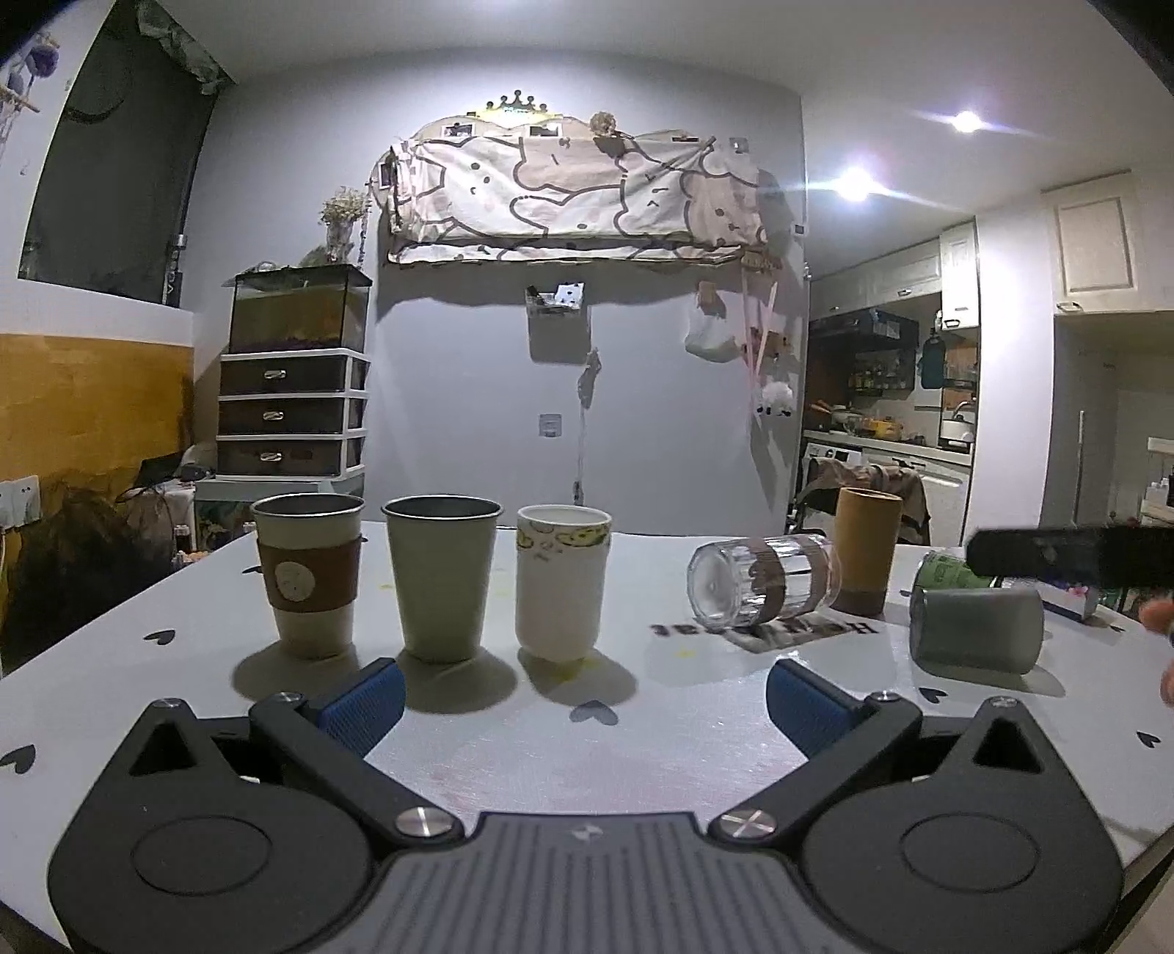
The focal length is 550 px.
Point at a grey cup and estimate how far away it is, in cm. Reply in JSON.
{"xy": [438, 538], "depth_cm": 34.3}
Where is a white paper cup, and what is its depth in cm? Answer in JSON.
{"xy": [564, 544], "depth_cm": 35.8}
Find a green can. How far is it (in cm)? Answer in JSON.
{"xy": [939, 571], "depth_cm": 46.0}
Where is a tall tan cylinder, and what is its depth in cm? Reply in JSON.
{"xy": [866, 514], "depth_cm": 49.9}
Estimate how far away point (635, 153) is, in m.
1.198
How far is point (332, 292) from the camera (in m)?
1.067
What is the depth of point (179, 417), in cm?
119.2
